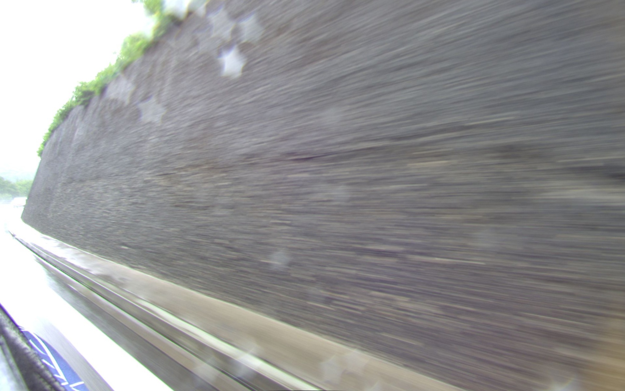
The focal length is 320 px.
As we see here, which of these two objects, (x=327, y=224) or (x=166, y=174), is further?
(x=166, y=174)

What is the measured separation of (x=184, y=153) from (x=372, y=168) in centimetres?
410

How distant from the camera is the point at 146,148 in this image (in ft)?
24.4

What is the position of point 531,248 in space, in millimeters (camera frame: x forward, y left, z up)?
(2197, -1517, -355)

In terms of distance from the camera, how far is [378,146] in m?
3.24

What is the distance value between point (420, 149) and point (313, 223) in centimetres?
130

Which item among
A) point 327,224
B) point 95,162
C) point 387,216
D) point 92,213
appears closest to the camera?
point 387,216

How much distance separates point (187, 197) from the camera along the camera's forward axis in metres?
5.47

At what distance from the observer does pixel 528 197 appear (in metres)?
2.28

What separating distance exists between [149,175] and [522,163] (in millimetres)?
6722

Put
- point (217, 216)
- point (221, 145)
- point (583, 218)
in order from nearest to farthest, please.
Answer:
point (583, 218), point (217, 216), point (221, 145)

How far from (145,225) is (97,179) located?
4.84m

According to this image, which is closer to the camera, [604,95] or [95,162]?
[604,95]

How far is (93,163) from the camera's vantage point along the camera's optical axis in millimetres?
10685

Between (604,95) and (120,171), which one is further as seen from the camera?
(120,171)

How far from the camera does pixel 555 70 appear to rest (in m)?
2.34

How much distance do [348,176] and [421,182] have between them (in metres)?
0.77

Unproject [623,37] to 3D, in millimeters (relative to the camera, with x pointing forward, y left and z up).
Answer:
(2066, -2013, 970)

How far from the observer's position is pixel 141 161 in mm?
7399

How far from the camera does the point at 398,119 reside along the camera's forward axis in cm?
313

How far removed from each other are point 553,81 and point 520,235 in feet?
3.64

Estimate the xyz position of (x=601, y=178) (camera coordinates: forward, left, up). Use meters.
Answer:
(2.07, -1.87, 0.10)

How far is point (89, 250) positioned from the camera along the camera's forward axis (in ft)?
27.6
